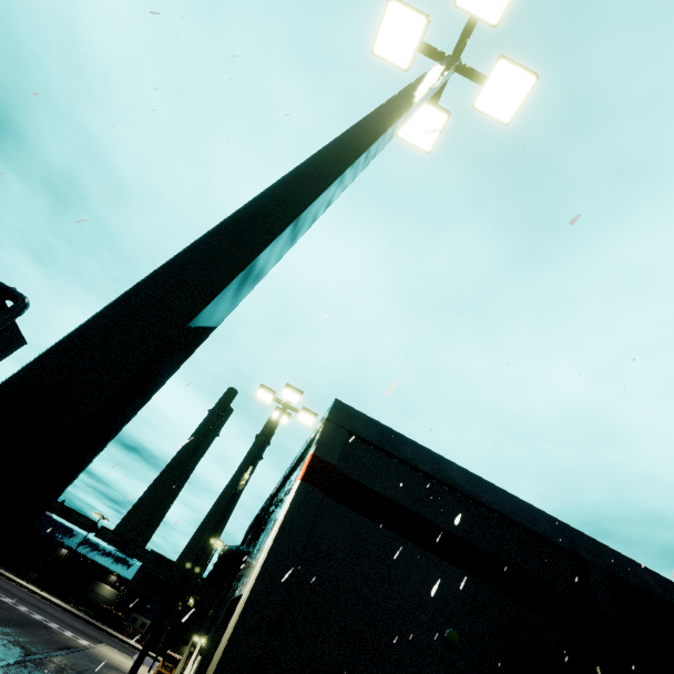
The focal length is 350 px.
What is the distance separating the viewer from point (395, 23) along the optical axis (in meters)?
5.18

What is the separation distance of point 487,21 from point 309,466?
11.8 meters

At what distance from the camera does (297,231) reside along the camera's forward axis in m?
1.45

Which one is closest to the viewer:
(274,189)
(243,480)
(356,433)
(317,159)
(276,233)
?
(276,233)

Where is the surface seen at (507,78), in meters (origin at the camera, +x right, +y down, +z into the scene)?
(2.48, -3.78, 5.14)

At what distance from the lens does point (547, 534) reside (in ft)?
44.2

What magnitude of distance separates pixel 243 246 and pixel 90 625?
2395 inches

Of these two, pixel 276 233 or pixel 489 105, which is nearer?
pixel 276 233

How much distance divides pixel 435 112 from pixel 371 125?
14.5 ft

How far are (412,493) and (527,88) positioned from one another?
12.2 metres

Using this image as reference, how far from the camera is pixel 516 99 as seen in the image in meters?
5.26

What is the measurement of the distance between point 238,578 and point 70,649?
16.2 metres

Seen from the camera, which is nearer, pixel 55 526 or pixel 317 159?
pixel 317 159

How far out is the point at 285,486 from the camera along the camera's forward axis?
1863 centimetres

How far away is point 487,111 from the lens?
18.0 feet

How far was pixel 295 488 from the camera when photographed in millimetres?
11556

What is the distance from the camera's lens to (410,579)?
36.8ft

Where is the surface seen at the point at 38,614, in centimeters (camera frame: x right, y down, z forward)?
(-2496, 2318, 2981)

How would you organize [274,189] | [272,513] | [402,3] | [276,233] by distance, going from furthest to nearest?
1. [272,513]
2. [402,3]
3. [274,189]
4. [276,233]

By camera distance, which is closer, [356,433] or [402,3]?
[402,3]

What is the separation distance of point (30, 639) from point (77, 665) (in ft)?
14.6

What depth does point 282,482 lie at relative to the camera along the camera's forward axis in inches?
755

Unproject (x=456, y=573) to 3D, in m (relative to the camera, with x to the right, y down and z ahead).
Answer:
(3.90, 7.80, 11.78)
